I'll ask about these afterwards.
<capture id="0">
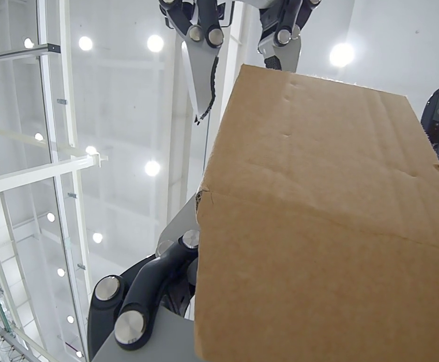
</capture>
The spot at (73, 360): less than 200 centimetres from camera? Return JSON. {"estimate": false}
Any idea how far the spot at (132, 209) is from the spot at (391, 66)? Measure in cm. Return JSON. {"estimate_cm": 440}
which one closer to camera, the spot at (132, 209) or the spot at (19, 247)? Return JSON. {"estimate": "spot at (132, 209)"}
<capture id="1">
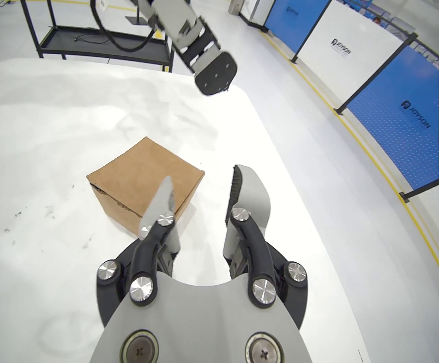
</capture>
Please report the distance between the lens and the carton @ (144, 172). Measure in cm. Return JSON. {"estimate_cm": 17}
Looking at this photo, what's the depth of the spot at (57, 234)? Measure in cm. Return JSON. {"estimate_cm": 19}
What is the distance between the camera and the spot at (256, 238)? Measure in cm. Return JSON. {"estimate_cm": 8}
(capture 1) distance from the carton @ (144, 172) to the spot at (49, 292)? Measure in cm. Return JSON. {"estimate_cm": 16}
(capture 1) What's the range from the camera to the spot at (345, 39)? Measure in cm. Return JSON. {"estimate_cm": 200}
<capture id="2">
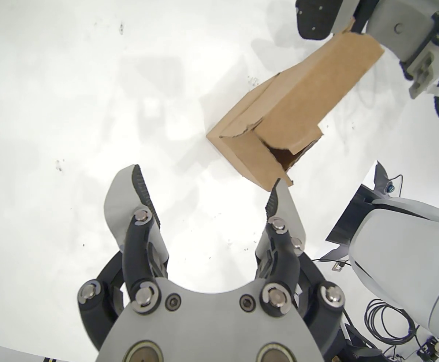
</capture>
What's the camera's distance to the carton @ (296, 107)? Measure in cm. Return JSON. {"estimate_cm": 13}
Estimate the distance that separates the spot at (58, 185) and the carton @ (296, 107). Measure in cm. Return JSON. {"estimate_cm": 28}
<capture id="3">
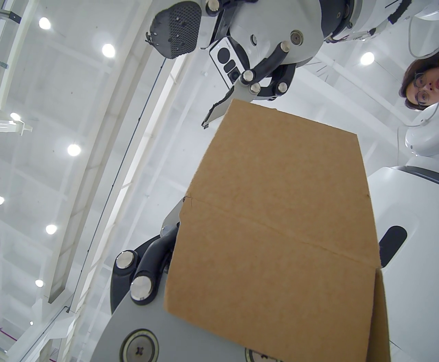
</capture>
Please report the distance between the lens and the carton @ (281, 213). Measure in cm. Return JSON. {"estimate_cm": 6}
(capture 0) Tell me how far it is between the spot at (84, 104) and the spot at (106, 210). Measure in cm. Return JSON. {"estimate_cm": 202}
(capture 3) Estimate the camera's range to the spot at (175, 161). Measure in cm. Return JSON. {"estimate_cm": 311}
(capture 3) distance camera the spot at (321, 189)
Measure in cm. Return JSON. {"estimate_cm": 7}
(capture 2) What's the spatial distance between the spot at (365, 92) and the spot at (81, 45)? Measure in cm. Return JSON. {"estimate_cm": 41}
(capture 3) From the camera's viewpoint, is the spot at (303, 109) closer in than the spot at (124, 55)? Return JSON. {"estimate": false}
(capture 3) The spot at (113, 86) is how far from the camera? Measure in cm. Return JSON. {"estimate_cm": 237}
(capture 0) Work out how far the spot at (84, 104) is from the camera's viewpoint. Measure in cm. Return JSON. {"estimate_cm": 390}
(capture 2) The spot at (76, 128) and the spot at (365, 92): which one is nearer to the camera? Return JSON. {"estimate": "spot at (76, 128)"}
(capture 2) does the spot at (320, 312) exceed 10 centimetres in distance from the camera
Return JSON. {"estimate": false}
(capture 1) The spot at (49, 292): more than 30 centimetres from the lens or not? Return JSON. {"estimate": false}
